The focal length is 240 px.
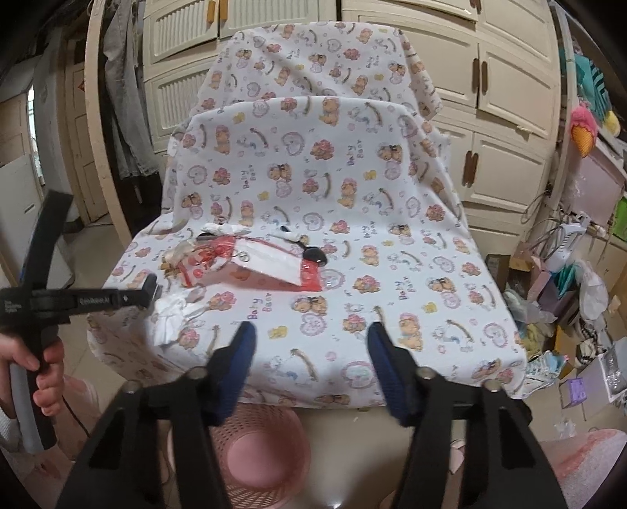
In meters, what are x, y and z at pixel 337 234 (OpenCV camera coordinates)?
(0.039, -0.046, 0.364)

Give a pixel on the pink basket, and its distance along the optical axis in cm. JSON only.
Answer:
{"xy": [258, 442], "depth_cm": 44.1}

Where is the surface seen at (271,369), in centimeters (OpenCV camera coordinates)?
(-3.6, 9.5, 19.8)

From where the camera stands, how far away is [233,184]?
0.359m

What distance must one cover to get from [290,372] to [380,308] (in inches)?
4.50

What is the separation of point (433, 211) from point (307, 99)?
0.262 m

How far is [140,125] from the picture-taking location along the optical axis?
0.462m

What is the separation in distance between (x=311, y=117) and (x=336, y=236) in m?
0.180

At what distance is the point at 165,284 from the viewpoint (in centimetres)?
27.6

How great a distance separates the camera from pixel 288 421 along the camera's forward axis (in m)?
0.348

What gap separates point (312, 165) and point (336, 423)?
1.831ft

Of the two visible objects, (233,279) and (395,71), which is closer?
(233,279)

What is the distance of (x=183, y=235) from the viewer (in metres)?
0.372

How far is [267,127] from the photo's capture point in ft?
0.989

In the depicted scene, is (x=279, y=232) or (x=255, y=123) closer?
(x=255, y=123)

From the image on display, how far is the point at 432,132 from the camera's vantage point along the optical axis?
1.022ft

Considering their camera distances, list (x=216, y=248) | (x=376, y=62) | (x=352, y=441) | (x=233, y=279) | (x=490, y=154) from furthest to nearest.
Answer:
1. (x=490, y=154)
2. (x=352, y=441)
3. (x=376, y=62)
4. (x=233, y=279)
5. (x=216, y=248)

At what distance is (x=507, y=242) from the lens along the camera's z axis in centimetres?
67.4
